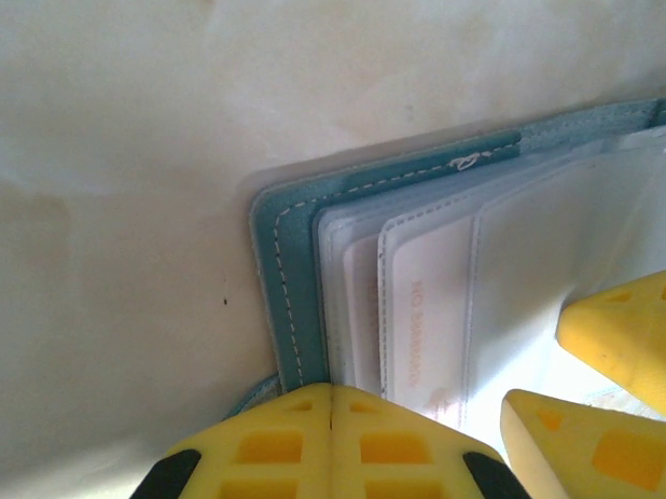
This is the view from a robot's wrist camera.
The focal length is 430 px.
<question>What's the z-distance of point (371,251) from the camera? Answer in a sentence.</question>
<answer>Its depth is about 2.9 inches.</answer>
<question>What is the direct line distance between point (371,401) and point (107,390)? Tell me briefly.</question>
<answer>Approximately 1.9 inches.</answer>
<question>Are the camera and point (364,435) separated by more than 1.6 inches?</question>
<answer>yes</answer>
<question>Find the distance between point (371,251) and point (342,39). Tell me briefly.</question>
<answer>About 1.4 inches, straight-line.</answer>
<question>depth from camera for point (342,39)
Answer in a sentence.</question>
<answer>Its depth is about 2.6 inches.</answer>
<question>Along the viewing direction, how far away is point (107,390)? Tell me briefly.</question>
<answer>2.8 inches from the camera.</answer>
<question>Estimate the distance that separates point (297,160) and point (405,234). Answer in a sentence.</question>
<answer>I'd say 0.9 inches.</answer>
